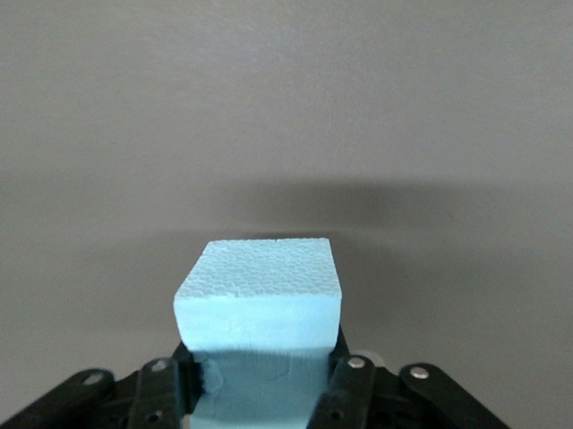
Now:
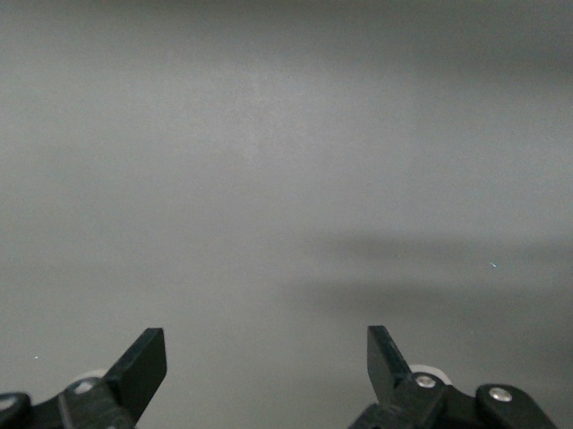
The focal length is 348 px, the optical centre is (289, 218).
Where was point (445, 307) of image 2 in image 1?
[526, 304]
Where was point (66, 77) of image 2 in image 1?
out of view
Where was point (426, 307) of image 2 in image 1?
[491, 304]
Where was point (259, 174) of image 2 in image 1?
[142, 25]
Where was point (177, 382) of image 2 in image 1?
out of view
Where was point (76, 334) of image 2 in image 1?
out of view
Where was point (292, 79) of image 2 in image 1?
out of view
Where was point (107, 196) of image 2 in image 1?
out of view
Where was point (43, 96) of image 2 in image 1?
out of view
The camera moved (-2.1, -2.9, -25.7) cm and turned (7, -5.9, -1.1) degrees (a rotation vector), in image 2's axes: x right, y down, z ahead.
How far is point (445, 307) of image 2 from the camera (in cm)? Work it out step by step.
Same point in image 1: (526, 304)
Lens distortion: small
Without the rotation = (526, 304) rotated by (-7, 5.9, 1.1) degrees = (592, 366)
Disparity in x = 592 - 445 = 147 px
Pixels from centre = 592 - 289 = 303 px
Depth = (focal length * move right - pixels from centre * move ahead) / disparity = (348 * (-2.1) - 303 * (-25.7)) / 147 = (-730.8 - (-7787.1)) / 147 = 7056.3 / 147 = 48.0 cm
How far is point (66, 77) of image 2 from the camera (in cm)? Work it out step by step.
Same point in image 1: out of view, so can't triangulate
Depth by eye: about 48.7 cm
